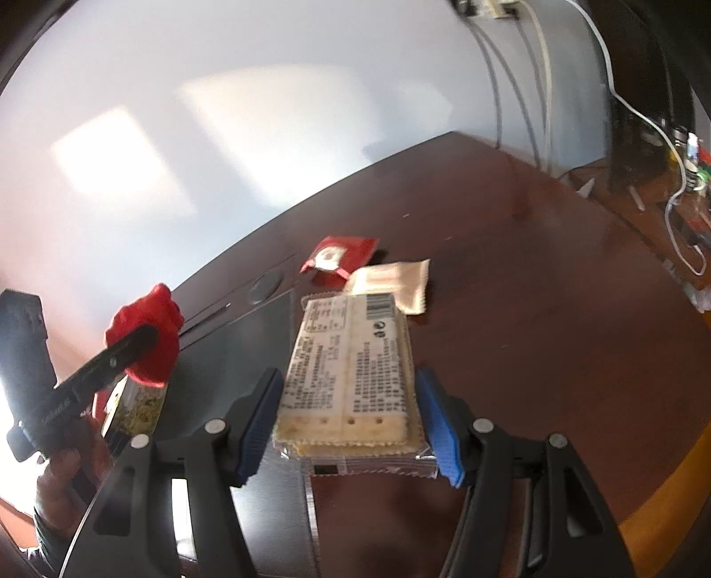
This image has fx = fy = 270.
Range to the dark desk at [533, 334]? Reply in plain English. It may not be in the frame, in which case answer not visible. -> The z-distance from the camera to the dark desk at [533, 334] is 15.9 centimeters.
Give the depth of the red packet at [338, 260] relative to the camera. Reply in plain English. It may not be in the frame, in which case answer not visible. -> The estimated depth of the red packet at [338, 260] from the camera is 28.6 centimeters.
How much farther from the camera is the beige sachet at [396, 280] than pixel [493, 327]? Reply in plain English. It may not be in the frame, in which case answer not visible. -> The extra depth of the beige sachet at [396, 280] over pixel [493, 327] is 5.1 centimeters.
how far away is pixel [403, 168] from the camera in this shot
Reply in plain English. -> The z-distance from the camera to pixel [403, 168] is 40.6 centimeters.
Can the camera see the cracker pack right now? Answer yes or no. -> Yes
